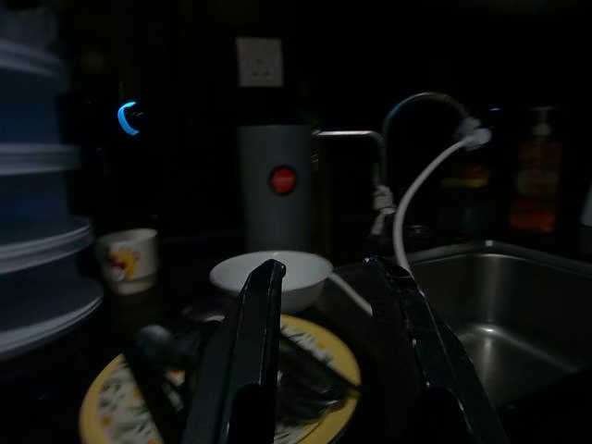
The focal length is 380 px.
> how much deeper in the frame is the spot at pixel (520, 195) than the spot at pixel (18, 249)
Answer in centimeters.
44.4
> Compute the depth difference, the spot at pixel (336, 352) minus the spot at pixel (381, 301). Answer in centimeters.
24.2
> Guess how far the spot at pixel (526, 191) is from the lens. Answer in centimeters.
81.2
> For this image, determine the depth of the spot at pixel (251, 82). Answer in centimeters.
65.3
> Distance of the spot at pixel (318, 368) from the lens? Answer in centimeters.
29.3
> Now find how far the spot at pixel (251, 82) is from the spot at pixel (520, 195). Answer in centimeters.
62.2
> Could you work out the distance between the spot at pixel (526, 191) and the spot at pixel (336, 352)? Answer in centimeters.
68.7
